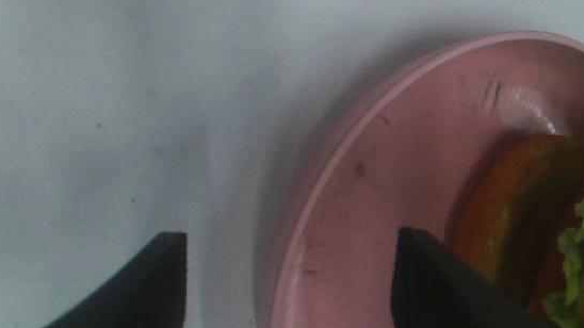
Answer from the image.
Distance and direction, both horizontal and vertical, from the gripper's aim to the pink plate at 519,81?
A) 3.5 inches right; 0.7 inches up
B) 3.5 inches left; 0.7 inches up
A
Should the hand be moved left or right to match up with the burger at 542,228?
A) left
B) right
B
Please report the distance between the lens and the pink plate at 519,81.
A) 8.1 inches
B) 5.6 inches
A
